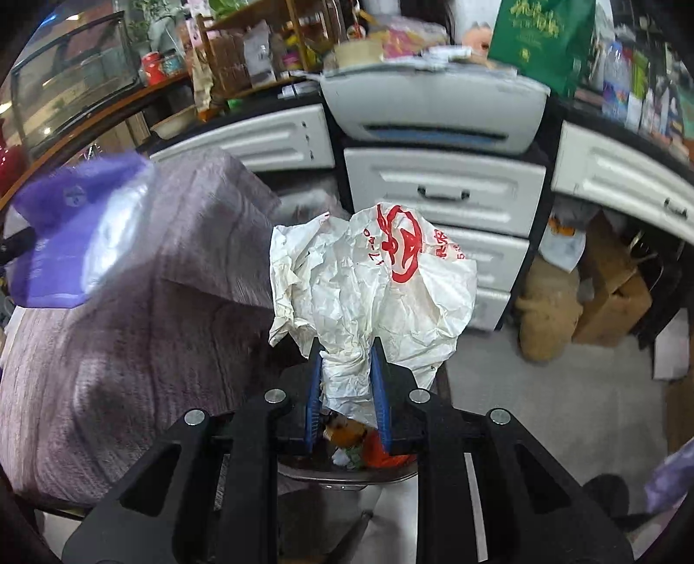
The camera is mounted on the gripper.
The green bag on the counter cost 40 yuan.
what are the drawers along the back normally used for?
They're for storing household items out of the way.
distance camera the surface at (438, 149)
Use centimetres.
46.1
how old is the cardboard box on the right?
Can't tell its age from the photo.
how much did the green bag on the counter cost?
It cost 40 yuan.
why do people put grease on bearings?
Grease cuts friction and wear between the moving parts.
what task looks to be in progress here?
Throwing away a crumpled plastic bag
